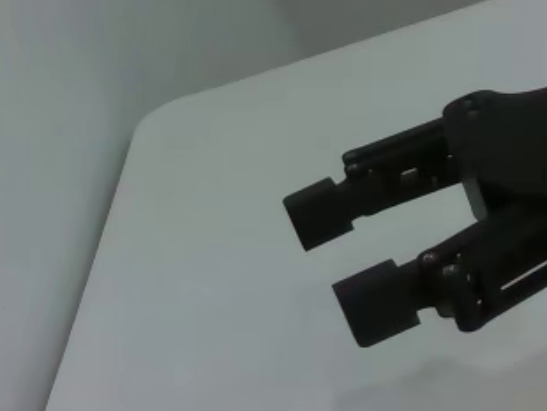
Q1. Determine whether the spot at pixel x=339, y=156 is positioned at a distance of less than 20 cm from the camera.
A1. no

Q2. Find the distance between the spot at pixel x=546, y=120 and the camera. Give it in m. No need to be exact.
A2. 0.30 m

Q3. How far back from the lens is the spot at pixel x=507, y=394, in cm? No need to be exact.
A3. 37 cm

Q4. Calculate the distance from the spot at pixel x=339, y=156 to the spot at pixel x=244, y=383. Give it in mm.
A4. 136 mm

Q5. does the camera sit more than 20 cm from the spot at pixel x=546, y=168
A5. yes

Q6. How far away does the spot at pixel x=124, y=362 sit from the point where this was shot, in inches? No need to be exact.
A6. 18 in

